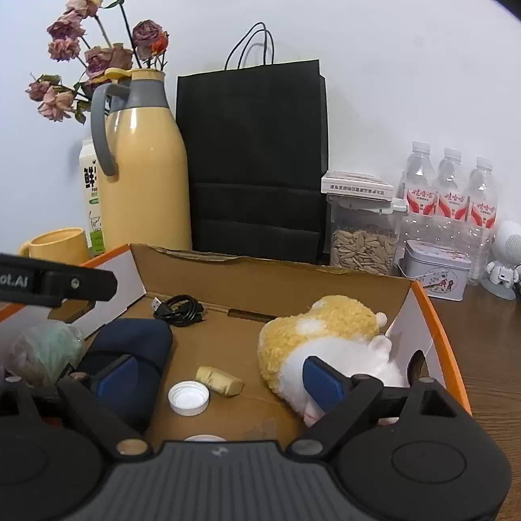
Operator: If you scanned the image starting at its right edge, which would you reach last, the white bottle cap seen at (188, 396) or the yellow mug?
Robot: the yellow mug
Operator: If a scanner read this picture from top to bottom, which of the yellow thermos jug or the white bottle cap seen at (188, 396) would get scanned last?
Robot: the white bottle cap
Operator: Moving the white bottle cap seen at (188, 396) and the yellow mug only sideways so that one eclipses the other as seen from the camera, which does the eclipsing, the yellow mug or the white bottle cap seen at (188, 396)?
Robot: the white bottle cap
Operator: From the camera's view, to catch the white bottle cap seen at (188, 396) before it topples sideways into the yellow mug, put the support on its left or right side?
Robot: left
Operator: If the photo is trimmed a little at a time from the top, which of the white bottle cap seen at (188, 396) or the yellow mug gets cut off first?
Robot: the yellow mug
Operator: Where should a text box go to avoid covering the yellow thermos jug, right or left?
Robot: right
